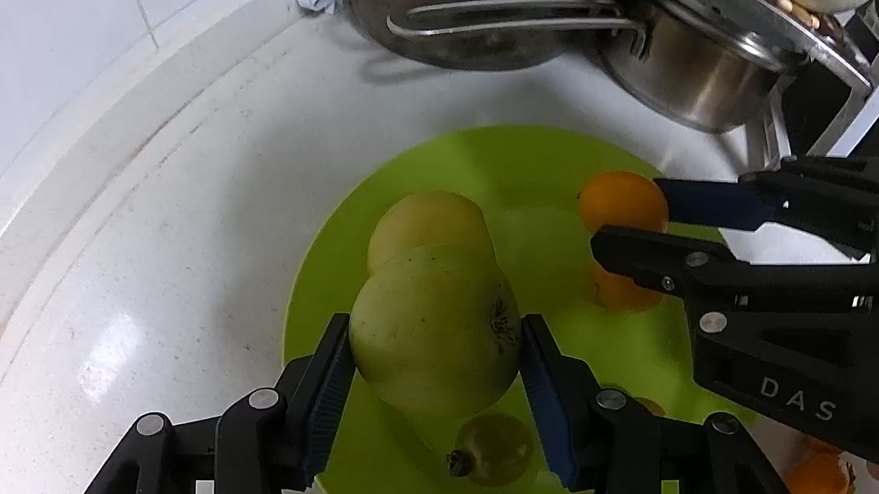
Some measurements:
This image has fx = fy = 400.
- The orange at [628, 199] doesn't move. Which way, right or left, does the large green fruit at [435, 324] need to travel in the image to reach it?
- Right
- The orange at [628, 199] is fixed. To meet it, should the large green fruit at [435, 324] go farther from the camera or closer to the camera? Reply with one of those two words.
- Farther
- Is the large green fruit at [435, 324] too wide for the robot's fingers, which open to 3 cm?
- Yes
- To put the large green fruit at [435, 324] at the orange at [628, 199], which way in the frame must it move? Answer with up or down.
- Up
